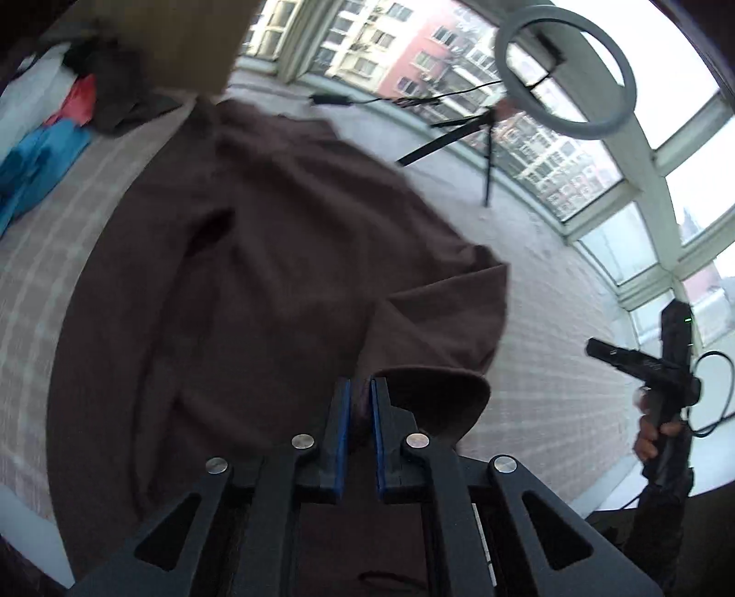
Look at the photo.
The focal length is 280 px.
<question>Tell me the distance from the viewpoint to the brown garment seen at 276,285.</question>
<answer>21.7 centimeters</answer>
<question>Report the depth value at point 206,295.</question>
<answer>19.3 centimeters</answer>
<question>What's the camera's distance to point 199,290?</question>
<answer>19.0 centimeters</answer>
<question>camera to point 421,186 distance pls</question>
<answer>42.1 centimeters</answer>
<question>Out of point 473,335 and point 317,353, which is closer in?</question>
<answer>point 317,353</answer>
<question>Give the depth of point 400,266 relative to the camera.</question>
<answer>28.0 centimeters</answer>
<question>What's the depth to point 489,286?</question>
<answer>29.5 centimeters</answer>
